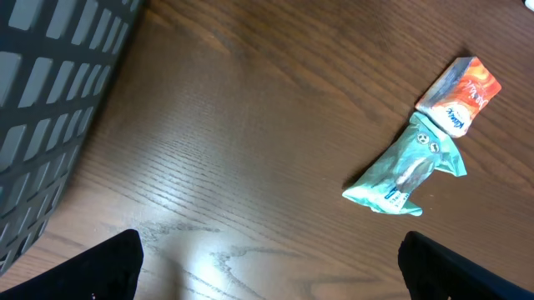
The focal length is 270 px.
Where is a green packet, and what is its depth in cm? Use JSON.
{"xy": [423, 151], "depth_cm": 28.3}
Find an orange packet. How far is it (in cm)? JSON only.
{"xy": [465, 87], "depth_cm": 27.8}
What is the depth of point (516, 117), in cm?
33.1
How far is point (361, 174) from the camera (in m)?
0.319
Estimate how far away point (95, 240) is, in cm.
29.4
